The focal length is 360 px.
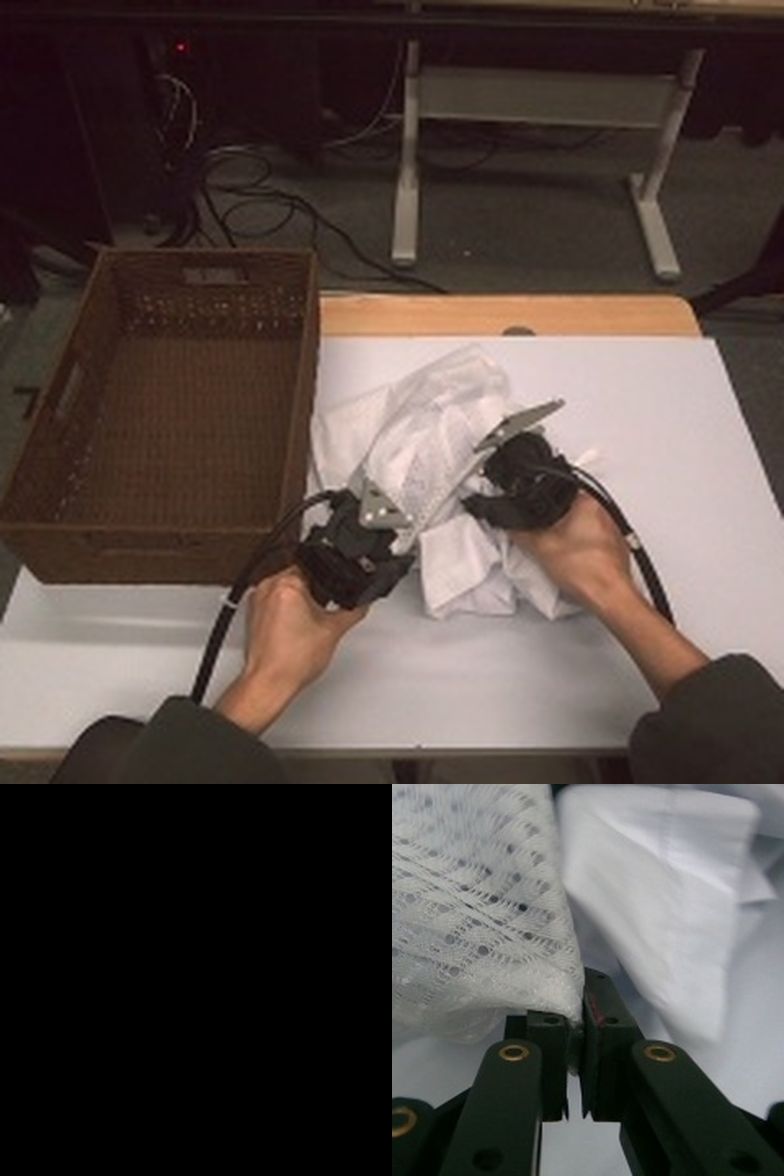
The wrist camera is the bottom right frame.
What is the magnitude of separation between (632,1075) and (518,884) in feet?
0.155

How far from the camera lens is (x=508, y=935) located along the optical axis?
8.0cm

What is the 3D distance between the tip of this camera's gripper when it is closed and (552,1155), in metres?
0.072

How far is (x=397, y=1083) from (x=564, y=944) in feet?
0.336

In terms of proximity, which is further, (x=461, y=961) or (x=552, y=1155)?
(x=552, y=1155)

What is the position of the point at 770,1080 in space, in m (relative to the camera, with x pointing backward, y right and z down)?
(-0.167, 0.078, 0.044)

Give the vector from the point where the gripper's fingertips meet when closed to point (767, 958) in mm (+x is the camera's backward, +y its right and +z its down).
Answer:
(-81, 96, -13)

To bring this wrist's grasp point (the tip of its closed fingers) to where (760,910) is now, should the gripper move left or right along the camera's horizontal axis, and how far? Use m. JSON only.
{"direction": "right", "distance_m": 0.098}

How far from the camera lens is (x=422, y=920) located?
0.078 metres

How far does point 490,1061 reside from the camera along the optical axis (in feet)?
0.217

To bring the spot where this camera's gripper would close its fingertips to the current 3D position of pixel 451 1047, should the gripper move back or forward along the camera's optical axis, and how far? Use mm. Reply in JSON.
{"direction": "forward", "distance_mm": 33}

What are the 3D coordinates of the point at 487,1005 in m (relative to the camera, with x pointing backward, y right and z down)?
(-0.084, -0.025, 0.006)

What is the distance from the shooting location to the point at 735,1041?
171 millimetres

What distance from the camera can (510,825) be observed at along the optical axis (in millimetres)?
75

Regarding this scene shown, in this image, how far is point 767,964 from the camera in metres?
0.191

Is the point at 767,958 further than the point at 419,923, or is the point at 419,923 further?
the point at 767,958

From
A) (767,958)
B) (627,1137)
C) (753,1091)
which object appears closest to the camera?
(627,1137)

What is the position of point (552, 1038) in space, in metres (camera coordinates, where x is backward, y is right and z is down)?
(-0.077, -0.008, 0.013)

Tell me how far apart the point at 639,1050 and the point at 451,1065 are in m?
0.100

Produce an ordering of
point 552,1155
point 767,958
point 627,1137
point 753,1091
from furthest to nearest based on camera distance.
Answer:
1. point 767,958
2. point 753,1091
3. point 552,1155
4. point 627,1137

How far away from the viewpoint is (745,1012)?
179 millimetres

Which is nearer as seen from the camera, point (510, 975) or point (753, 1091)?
point (510, 975)

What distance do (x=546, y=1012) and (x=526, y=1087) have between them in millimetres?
25

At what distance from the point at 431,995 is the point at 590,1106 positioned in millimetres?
47

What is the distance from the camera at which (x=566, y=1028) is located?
0.078m

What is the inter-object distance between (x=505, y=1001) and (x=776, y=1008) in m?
0.147

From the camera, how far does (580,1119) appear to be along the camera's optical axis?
14.5 cm
